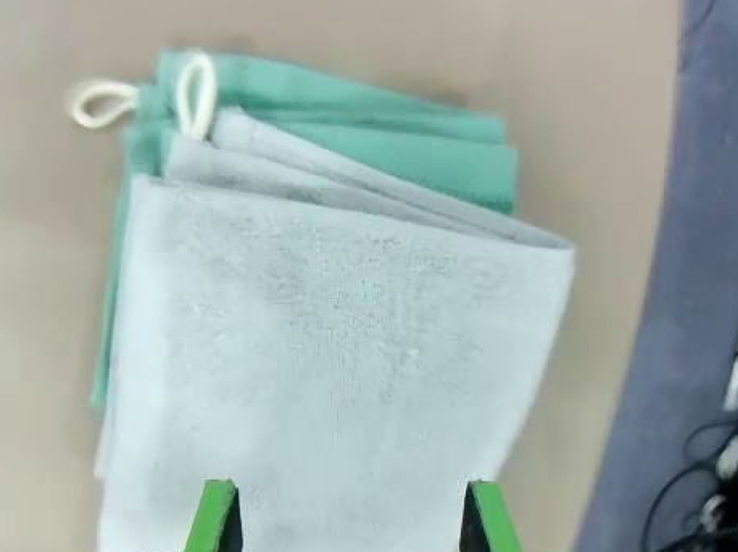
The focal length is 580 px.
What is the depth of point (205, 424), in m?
0.247
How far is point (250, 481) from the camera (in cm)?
25.3
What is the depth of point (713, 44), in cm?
106.6
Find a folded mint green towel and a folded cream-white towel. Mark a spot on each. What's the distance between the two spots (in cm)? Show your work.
Folded mint green towel: pixel (371, 127), depth ≈ 22.9 cm
Folded cream-white towel: pixel (324, 369), depth ≈ 24.3 cm
Offset in the image plane ≈ 10.1 cm
Depth offset = 24.3 - 22.9 = 1.4 cm
Straight-line distance = √(offset in the image plane² + depth offset²) = √(10.1² + 1.4²) = 10.2 cm
